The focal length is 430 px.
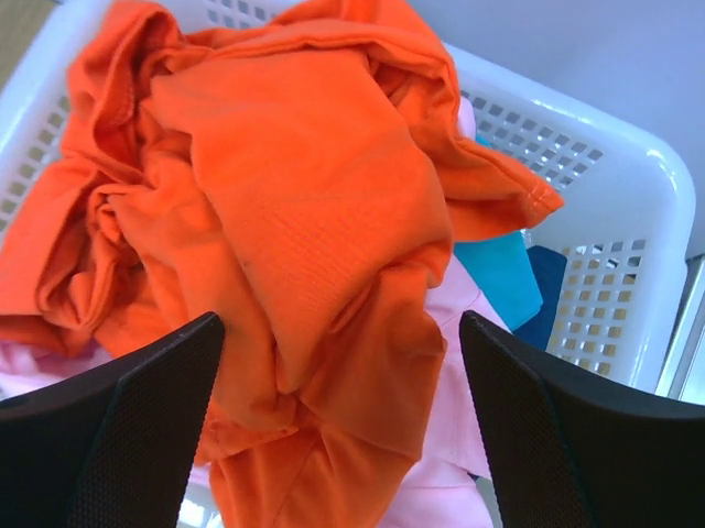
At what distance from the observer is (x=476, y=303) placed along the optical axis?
0.701 ft

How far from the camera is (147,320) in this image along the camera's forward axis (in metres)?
0.202

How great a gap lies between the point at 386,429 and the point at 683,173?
0.211 meters

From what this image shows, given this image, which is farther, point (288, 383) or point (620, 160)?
point (620, 160)

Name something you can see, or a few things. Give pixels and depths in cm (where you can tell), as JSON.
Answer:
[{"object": "white lattice basket", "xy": [617, 210], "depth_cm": 25.7}, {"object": "teal-blue t-shirt", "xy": [501, 276], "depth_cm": 25.8}, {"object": "orange-red t-shirt", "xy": [310, 210]}, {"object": "light pink t-shirt", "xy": [468, 441], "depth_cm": 20.9}]

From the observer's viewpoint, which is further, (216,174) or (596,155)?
(596,155)

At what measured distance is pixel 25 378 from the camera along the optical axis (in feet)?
0.620

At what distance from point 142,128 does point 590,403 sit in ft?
0.677

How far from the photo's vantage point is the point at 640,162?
0.237 meters

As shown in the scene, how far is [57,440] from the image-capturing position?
6.9 centimetres

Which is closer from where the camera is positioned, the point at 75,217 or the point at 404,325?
the point at 404,325

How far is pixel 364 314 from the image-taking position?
0.537 feet

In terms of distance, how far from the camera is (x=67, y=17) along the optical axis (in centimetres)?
21.2

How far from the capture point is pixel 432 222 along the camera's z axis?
0.162 meters

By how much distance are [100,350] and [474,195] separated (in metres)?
0.195

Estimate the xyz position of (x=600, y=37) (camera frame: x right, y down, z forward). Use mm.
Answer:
(122, -114, 213)

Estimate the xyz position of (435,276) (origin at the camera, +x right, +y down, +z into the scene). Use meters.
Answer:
(0.031, 0.004, 0.169)

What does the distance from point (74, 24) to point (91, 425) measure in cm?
22.2
